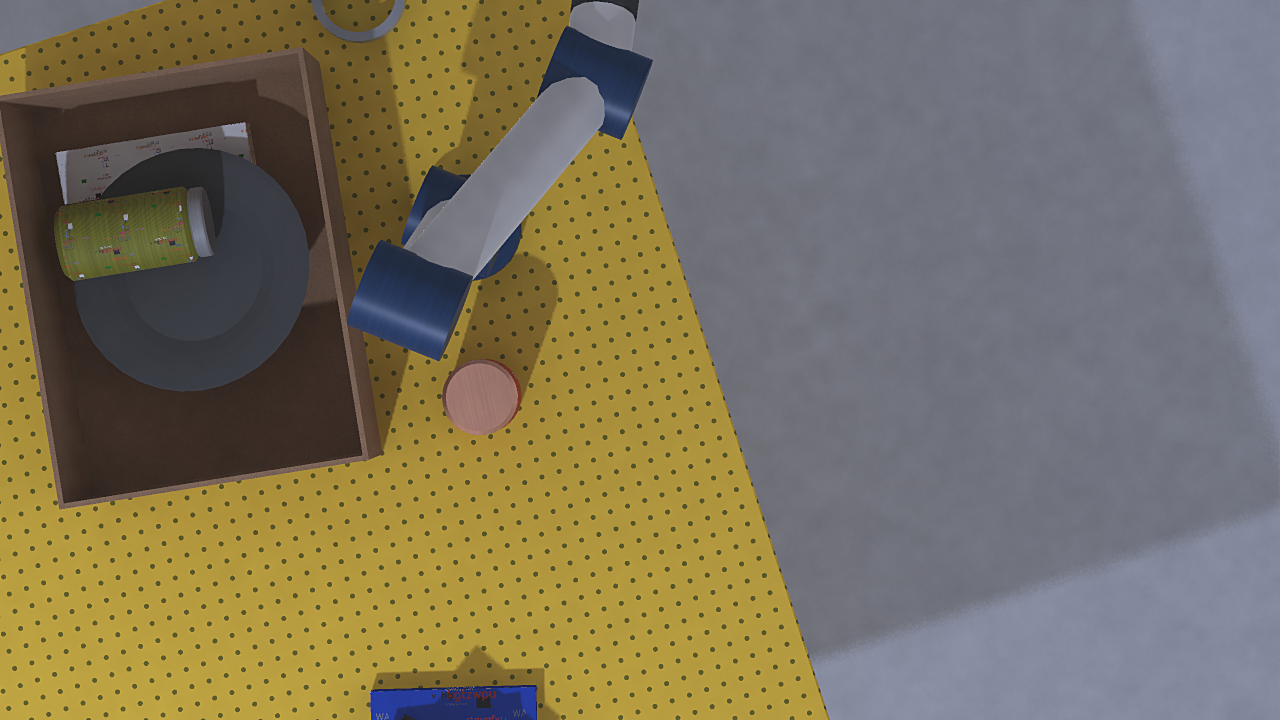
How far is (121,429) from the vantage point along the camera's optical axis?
10.940ft

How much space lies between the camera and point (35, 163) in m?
3.31

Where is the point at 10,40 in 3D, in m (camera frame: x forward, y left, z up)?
(4.282, 0.814, 0.413)

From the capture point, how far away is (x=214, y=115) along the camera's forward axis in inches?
131.24

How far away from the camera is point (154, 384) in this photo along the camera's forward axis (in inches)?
128.38

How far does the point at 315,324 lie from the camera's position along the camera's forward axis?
3334 mm

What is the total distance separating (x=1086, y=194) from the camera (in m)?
4.28

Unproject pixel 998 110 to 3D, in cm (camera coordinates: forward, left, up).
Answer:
(428.3, -46.4, 32.3)

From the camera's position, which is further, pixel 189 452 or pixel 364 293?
pixel 189 452

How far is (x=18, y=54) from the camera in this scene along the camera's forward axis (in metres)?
3.34

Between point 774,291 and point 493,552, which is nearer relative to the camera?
point 493,552

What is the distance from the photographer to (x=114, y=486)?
3.33m

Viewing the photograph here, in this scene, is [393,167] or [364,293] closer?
[364,293]

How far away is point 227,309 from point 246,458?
16.3 centimetres

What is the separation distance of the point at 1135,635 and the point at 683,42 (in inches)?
37.99

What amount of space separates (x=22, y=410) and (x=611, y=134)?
0.69 metres

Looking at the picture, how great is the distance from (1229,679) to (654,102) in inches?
41.51
